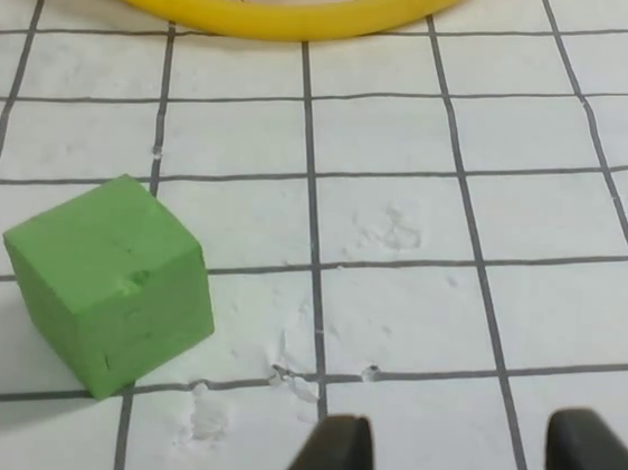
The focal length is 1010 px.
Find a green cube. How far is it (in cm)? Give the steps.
Pixel: (105, 253)
Edge pixels: (74, 199), (158, 366)
Apparent size = √((158 - 74)² + (366 - 199)²) = 187 px
True size ≈ 4.5 cm
Distance from the camera = focal length × true size / apparent size = 1010 × 4.5 / 187 = 24.3 cm
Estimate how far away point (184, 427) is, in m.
0.24
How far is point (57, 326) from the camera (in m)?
0.24
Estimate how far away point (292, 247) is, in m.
0.29
